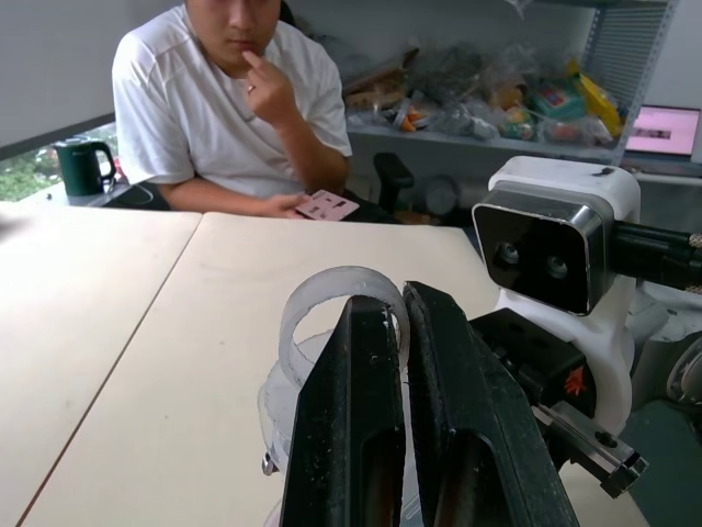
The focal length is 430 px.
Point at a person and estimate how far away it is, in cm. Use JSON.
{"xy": [224, 104], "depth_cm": 83.9}
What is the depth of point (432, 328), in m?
0.08
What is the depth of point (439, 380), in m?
0.07
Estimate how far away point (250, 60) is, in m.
0.76
